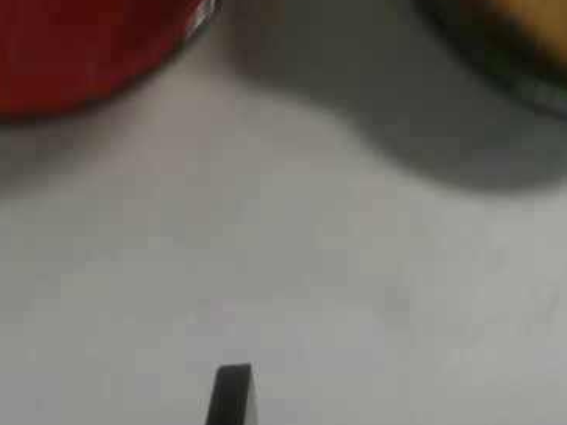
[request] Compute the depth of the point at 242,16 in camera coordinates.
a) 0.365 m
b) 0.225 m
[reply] a
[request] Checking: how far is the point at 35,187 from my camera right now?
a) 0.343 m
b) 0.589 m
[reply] a
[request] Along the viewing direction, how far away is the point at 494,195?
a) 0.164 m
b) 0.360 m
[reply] b
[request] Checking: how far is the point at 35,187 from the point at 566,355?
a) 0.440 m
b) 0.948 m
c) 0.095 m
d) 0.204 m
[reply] d
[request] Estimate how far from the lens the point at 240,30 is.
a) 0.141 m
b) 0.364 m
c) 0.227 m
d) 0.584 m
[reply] b
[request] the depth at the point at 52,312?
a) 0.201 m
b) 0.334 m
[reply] b
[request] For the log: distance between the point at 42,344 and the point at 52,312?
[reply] 0.012 m
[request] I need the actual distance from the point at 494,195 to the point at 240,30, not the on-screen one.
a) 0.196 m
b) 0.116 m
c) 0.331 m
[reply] b
